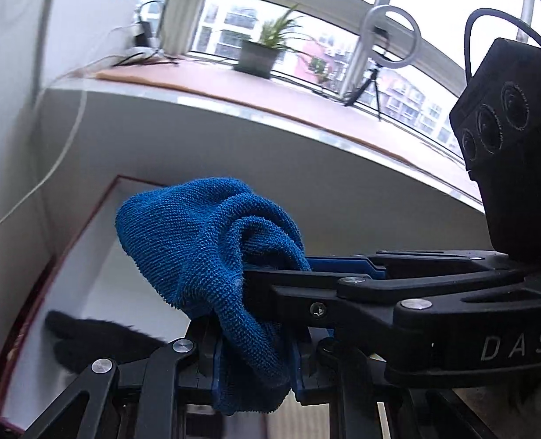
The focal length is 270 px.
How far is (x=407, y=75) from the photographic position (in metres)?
0.919

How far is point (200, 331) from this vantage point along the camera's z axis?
0.086 metres

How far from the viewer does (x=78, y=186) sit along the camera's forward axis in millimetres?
326

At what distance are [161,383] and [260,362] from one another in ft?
0.116

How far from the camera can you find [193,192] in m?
0.112

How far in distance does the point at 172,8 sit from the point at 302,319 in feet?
3.398

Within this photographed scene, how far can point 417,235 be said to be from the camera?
0.429 m

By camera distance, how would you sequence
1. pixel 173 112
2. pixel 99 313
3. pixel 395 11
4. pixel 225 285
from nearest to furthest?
pixel 225 285
pixel 99 313
pixel 173 112
pixel 395 11

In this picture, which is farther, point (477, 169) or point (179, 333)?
point (179, 333)

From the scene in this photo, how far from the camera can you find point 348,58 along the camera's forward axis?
2.937ft

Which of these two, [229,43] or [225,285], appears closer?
[225,285]

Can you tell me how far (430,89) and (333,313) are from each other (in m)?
1.283

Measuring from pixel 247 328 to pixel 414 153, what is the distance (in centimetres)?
59.5

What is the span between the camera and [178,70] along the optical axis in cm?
48.1

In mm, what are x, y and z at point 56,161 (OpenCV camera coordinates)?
(-310, -87, 297)

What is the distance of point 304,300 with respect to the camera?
79 mm

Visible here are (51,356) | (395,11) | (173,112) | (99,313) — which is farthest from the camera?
(395,11)

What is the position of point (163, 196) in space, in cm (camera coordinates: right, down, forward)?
(-4.4, -1.0, 10.5)

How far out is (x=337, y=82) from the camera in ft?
3.084

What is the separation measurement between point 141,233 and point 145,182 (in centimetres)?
23.4

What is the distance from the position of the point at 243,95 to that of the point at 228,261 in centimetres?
37.8

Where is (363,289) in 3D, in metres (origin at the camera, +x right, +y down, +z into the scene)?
(0.026, 0.019, 0.070)

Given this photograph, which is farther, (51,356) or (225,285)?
(51,356)
